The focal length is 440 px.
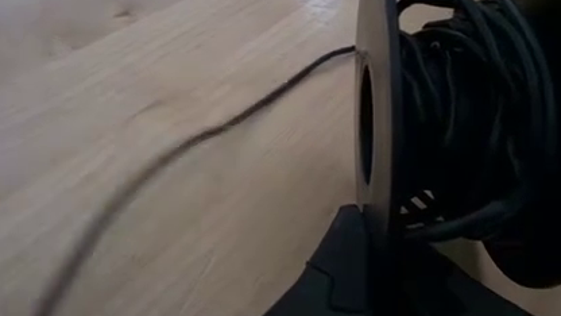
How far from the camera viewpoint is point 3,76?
16.0cm

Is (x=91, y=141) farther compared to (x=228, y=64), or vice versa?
(x=228, y=64)

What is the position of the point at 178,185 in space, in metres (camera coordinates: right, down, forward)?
(-0.028, 0.008, 0.127)

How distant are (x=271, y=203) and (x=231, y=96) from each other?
0.049 metres

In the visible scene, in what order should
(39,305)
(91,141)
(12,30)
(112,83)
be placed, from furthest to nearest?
(12,30), (112,83), (91,141), (39,305)

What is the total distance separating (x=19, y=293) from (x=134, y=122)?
5.9 cm

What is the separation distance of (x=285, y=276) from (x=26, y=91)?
0.110 meters

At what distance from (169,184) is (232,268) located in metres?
0.033

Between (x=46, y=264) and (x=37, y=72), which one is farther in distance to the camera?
(x=37, y=72)

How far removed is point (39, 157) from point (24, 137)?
0.011 m

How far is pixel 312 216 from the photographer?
0.394 ft

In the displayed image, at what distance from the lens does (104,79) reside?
0.525 feet

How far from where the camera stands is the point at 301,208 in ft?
0.400

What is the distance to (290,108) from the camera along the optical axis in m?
0.152

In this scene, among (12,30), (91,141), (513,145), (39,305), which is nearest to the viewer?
(513,145)

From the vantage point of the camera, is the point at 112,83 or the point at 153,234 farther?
the point at 112,83

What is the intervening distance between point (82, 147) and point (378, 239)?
96 millimetres

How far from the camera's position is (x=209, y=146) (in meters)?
0.138

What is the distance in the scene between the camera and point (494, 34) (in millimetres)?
88

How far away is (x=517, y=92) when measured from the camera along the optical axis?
0.081 meters

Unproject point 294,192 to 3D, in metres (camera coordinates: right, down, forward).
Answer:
(0.004, 0.010, 0.126)

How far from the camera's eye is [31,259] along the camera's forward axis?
11.1 centimetres

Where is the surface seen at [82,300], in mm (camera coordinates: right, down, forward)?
(-44, 32, 104)
